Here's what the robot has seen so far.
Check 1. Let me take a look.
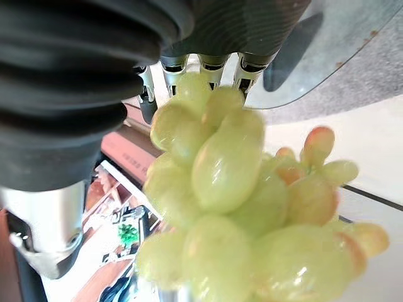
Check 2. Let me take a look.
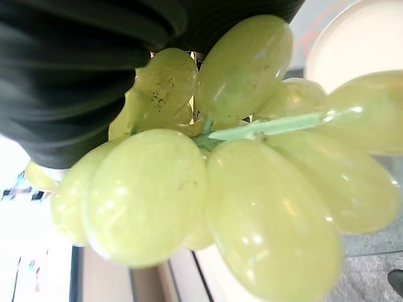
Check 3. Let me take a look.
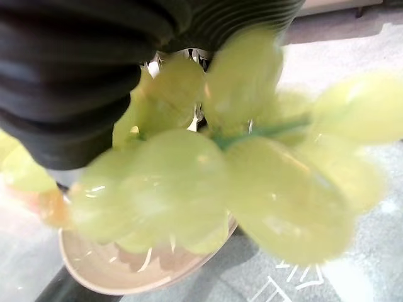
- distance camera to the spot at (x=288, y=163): 6.5 cm
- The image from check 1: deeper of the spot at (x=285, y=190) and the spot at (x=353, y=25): the spot at (x=353, y=25)
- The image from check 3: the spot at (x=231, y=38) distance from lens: 6.7 cm
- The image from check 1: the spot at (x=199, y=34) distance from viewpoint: 6.3 cm
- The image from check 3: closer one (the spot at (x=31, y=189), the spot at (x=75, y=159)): the spot at (x=75, y=159)
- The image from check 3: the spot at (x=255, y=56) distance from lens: 6.7 cm
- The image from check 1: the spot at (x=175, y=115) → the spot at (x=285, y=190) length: 4.5 cm
